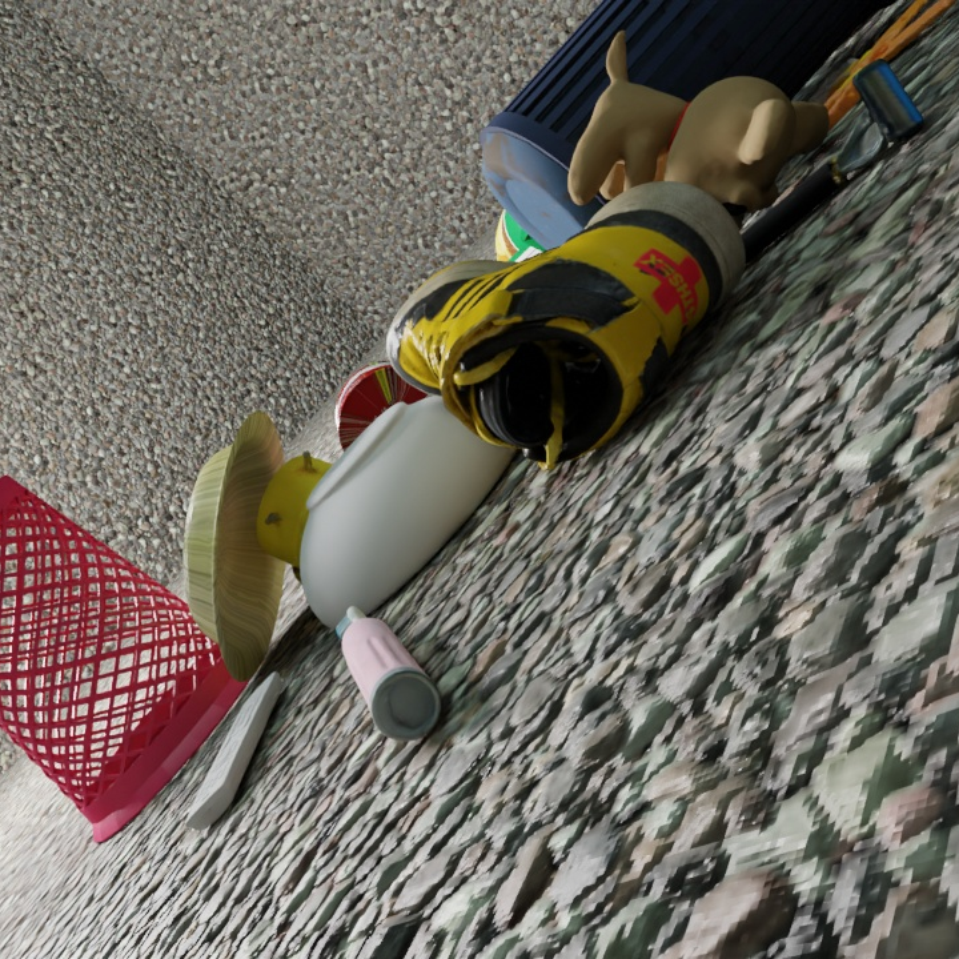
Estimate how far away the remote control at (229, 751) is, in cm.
67.3
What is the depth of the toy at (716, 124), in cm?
61.8
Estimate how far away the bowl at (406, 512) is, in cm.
74.3
